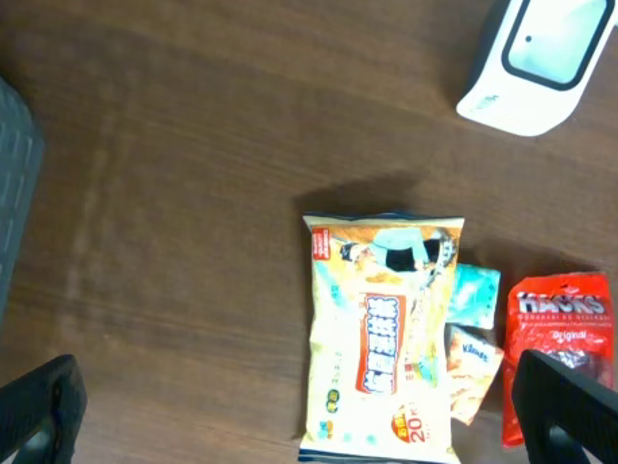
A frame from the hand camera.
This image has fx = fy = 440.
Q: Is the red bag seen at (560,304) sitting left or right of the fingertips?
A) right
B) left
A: A) right
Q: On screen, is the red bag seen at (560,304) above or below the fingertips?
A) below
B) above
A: B) above
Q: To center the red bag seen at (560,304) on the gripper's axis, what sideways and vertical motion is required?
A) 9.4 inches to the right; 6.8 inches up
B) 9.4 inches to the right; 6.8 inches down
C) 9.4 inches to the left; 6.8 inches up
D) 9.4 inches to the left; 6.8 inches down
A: B) 9.4 inches to the right; 6.8 inches down
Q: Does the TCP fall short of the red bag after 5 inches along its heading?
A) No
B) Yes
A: B) Yes
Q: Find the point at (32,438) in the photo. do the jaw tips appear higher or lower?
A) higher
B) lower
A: A) higher
